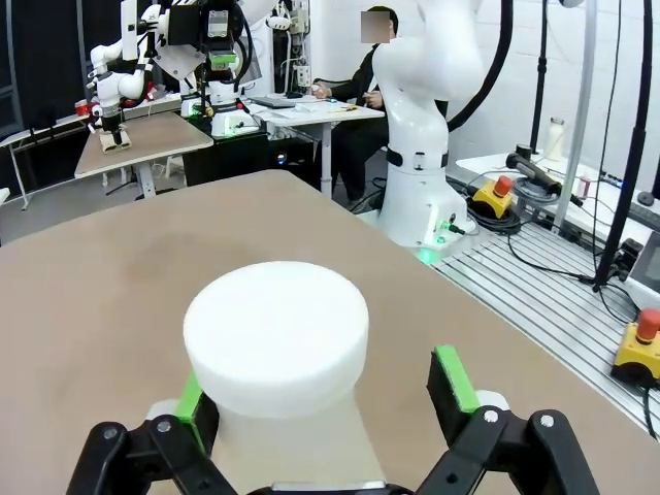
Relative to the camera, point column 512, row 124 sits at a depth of 2.08m.
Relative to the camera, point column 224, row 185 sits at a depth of 0.67m.
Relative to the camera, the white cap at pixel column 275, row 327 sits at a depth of 0.10m.
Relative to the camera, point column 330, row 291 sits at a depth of 0.11m.
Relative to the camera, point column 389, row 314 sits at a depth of 0.35m.
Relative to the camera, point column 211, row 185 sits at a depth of 0.67m.
